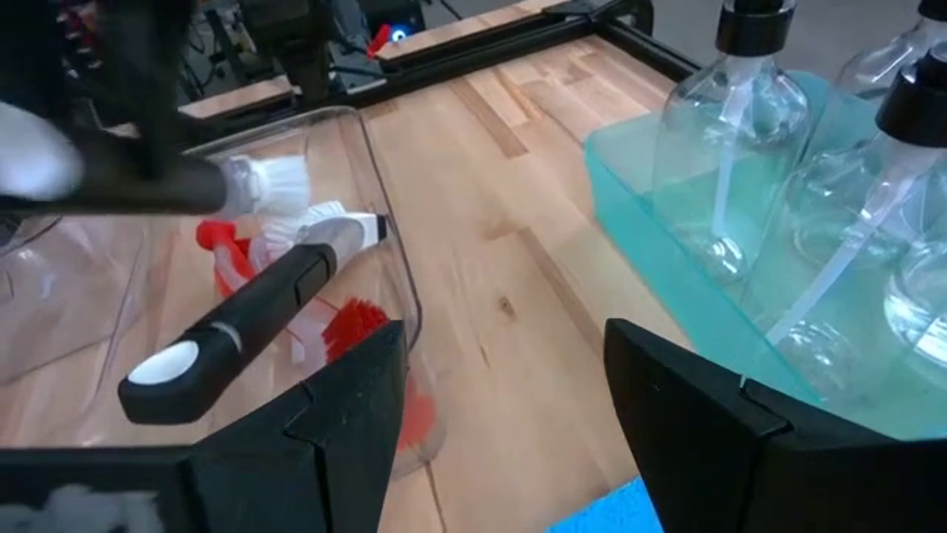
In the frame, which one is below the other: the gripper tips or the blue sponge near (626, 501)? The blue sponge near (626, 501)
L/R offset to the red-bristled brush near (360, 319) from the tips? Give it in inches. Left by 2.7 in
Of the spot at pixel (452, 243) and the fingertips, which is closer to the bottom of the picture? The fingertips
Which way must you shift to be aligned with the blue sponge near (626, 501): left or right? Right
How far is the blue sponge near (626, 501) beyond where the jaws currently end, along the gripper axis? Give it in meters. 0.074 m
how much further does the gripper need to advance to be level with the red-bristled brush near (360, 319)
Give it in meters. 0.127 m
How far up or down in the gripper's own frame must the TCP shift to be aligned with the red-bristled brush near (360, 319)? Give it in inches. Down by 2.3 in
